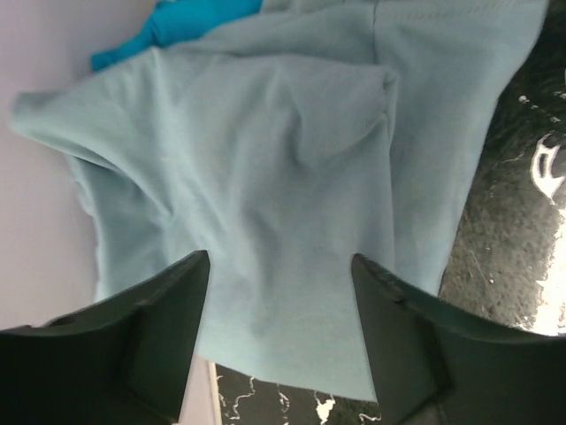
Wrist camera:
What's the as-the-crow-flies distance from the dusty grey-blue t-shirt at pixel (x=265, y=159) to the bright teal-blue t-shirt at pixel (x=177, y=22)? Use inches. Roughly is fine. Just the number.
4
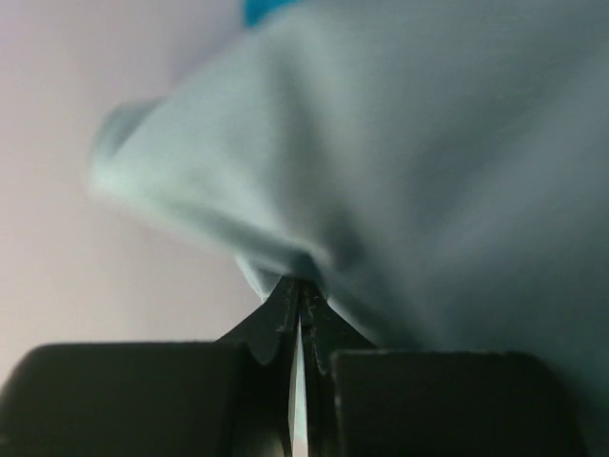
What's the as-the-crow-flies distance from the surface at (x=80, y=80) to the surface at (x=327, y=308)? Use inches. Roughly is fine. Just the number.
4
